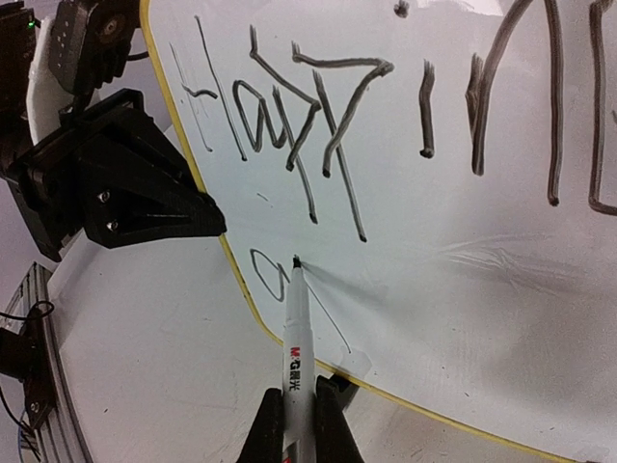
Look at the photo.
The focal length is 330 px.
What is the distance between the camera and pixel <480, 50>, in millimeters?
Looking through the camera, pixel <480, 50> is about 53 mm away.
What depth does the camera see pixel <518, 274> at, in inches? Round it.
The camera is separated from pixel <518, 274> by 3 in.
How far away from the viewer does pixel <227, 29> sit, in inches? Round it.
The camera is separated from pixel <227, 29> by 3 in.
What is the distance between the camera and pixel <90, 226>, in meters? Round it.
Measured from the camera, pixel <90, 226> is 0.16 m away.
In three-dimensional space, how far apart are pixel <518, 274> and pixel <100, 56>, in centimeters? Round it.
distance from pixel <518, 274> to pixel <100, 56> is roughly 17 cm
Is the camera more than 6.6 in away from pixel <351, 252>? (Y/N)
N
